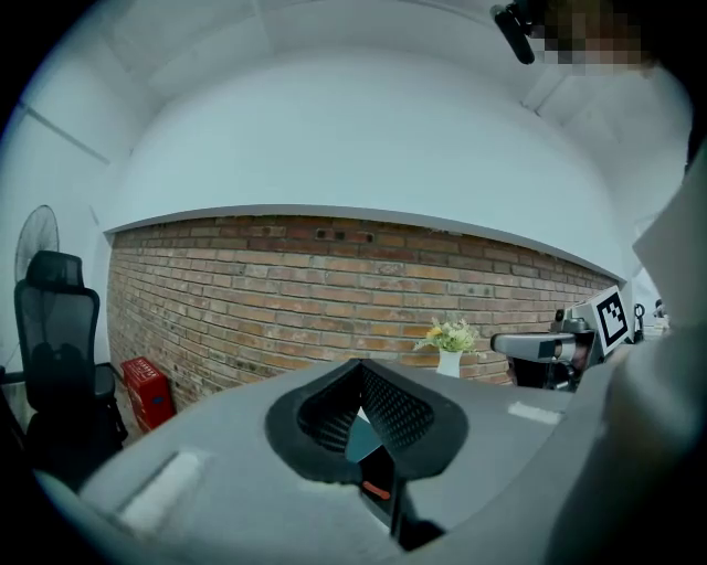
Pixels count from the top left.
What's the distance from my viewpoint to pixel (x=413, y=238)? 25.4 in.
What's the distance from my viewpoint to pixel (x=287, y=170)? 20.8 in.
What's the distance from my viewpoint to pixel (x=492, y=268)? 24.7 in.
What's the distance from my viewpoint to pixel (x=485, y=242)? 25.2 in.
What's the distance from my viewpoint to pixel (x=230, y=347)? 24.1 in.
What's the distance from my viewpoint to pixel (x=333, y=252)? 25.3 in.
